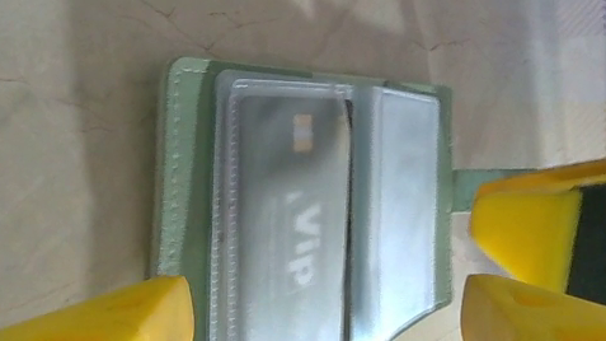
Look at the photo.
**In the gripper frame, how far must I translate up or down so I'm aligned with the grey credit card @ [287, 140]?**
Up: 0.1 cm

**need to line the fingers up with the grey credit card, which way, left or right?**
Left

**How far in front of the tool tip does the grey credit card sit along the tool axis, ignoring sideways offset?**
Roughly 6.0 cm

